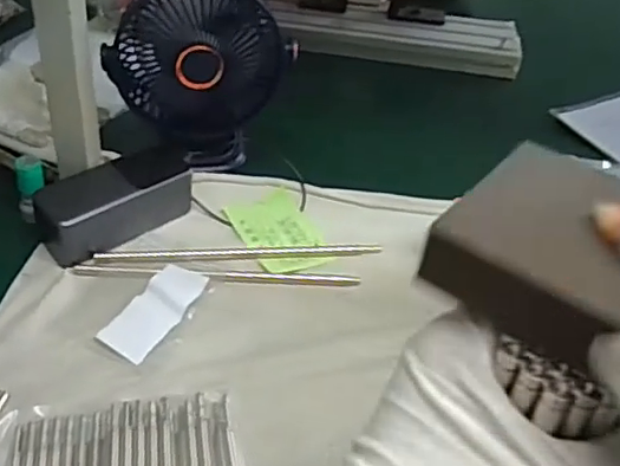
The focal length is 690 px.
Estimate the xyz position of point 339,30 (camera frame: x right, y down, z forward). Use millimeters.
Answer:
(38, -265, 896)

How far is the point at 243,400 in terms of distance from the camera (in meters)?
0.473

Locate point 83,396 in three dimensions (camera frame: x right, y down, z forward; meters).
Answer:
(-0.152, 0.109, 0.453)

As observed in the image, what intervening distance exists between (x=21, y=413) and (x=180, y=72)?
0.297 metres

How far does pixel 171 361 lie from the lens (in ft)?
1.596

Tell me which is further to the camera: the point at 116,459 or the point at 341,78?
the point at 341,78

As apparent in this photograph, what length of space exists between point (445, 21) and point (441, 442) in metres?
0.780

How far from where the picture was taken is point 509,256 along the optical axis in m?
0.213

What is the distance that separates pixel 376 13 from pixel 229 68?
37.3 cm

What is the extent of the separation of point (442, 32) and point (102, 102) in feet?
1.482

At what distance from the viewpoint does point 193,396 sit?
462 mm

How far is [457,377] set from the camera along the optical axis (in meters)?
0.222

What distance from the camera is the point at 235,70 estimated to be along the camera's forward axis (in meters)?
0.619

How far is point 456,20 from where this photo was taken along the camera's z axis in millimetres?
905

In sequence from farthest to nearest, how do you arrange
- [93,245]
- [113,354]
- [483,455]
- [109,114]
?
[109,114] > [93,245] > [113,354] > [483,455]

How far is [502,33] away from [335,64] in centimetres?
22.7

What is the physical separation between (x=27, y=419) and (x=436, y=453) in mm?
318

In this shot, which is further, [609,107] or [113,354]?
[609,107]

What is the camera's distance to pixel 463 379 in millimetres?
222

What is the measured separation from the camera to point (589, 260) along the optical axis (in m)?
0.212

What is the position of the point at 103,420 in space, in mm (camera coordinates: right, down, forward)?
(-134, 121, 442)

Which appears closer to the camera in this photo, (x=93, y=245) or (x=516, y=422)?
(x=516, y=422)

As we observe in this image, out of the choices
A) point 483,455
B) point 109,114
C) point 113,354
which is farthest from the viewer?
point 109,114
